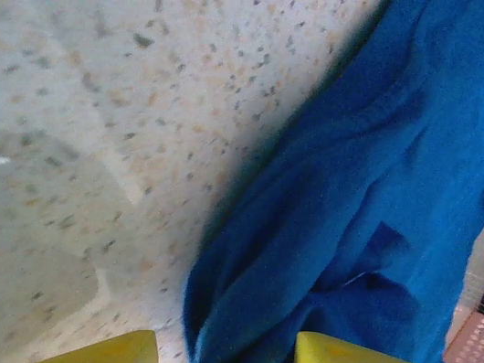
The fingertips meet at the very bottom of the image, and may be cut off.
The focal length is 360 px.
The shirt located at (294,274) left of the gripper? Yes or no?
no

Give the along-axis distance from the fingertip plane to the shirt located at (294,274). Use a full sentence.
Along where the gripper points, the separation between its tips and the shirt located at (294,274) is 2.3 cm.

